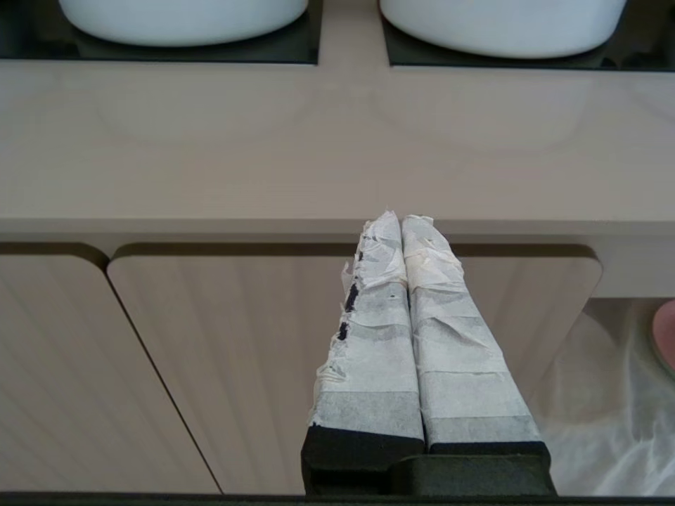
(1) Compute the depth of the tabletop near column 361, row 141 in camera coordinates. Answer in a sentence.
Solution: The tabletop near column 361, row 141 appears at a camera distance of 42.5 cm.
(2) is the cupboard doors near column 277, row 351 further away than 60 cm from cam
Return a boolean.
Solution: false
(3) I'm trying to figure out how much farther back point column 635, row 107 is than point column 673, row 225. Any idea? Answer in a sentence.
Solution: Relative to the camera, point column 635, row 107 is deeper than point column 673, row 225 by 13.6 cm.
